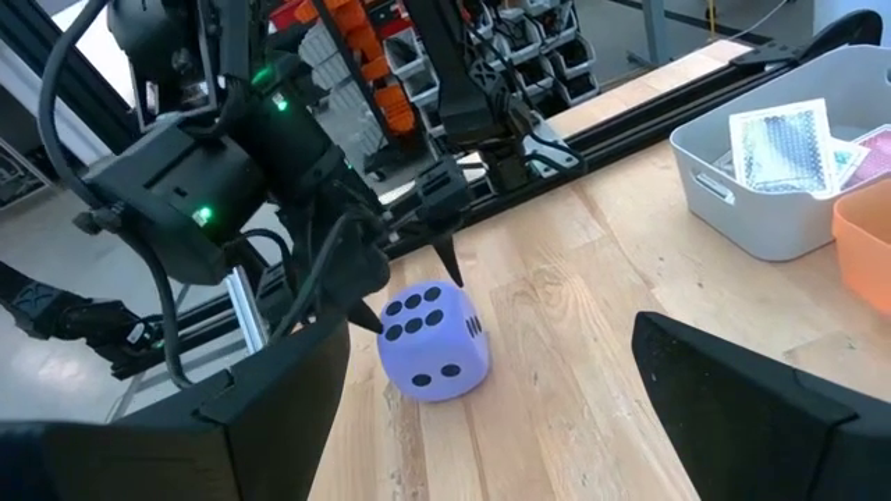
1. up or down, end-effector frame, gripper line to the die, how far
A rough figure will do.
Down by 137 mm
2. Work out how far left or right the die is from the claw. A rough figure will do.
Left by 21 mm
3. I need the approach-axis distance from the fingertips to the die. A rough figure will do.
217 mm
